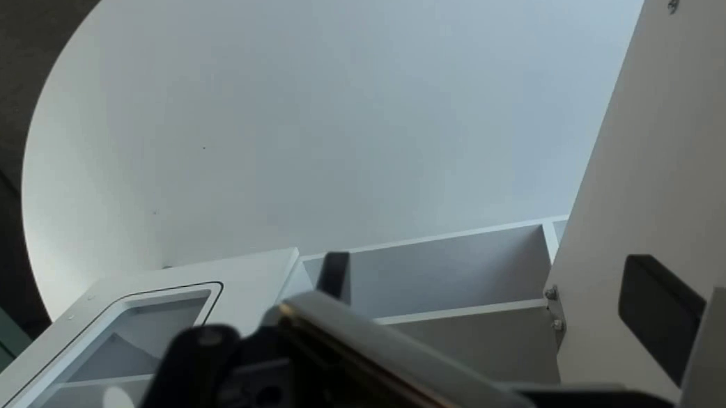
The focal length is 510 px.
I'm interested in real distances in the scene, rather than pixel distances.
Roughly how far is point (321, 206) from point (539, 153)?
23.8 cm

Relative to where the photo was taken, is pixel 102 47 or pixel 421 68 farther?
pixel 102 47

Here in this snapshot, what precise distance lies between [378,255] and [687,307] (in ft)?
1.28

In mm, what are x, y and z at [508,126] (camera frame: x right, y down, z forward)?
(141, -75, 485)

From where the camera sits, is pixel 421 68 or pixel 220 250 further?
pixel 220 250

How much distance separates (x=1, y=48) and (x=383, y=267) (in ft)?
4.62

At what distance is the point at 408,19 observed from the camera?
18.07 inches

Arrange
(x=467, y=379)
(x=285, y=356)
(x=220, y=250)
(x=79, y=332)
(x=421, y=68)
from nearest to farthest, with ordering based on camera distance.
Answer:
(x=467, y=379) → (x=285, y=356) → (x=421, y=68) → (x=79, y=332) → (x=220, y=250)

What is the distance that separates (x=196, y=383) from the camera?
0.302 ft

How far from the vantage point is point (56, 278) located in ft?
2.31

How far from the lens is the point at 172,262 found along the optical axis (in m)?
0.65

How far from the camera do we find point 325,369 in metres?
0.10

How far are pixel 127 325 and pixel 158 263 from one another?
12.7 centimetres

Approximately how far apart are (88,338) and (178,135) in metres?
0.22

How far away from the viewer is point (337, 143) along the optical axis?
531mm

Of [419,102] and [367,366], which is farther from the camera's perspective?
[419,102]

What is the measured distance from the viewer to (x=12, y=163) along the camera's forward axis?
1.60 m

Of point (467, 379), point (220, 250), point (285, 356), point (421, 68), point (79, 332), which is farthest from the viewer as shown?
point (220, 250)

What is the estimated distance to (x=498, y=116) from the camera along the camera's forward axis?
0.48 metres

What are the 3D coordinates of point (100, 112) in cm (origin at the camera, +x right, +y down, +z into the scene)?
(-28.2, -9.9, 56.9)

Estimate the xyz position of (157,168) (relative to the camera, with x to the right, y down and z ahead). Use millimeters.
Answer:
(-230, -40, 590)

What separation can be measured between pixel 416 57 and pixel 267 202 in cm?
23.5

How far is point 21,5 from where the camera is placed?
1.34 metres
